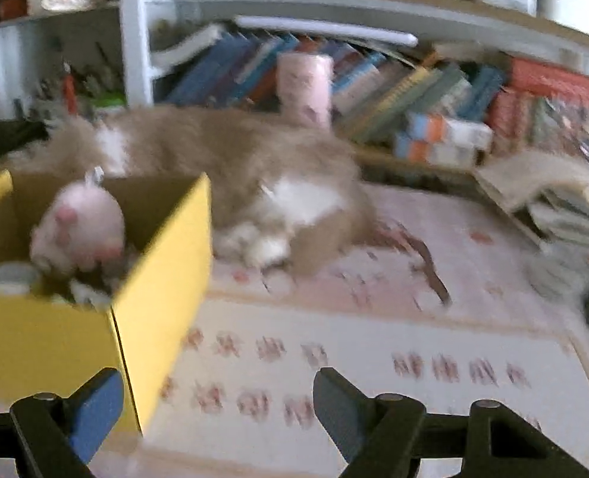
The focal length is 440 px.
- Could you tell me how far apart the pink plush toy located at [81, 226] and the yellow cardboard box located at [7, 333] really are?
- About 15.2cm.
- Check the photo: how much farther is the spot at [246, 341] than the spot at [112, 355]?
- 14.8cm.
- what depth is the yellow cardboard box located at [7, 333] at
- The yellow cardboard box located at [7, 333] sits about 24.5cm away.
- Can you tell me whether the spot at [317, 87] or the pink plush toy located at [81, 226] is closer to the camera?
- Should be the pink plush toy located at [81, 226].
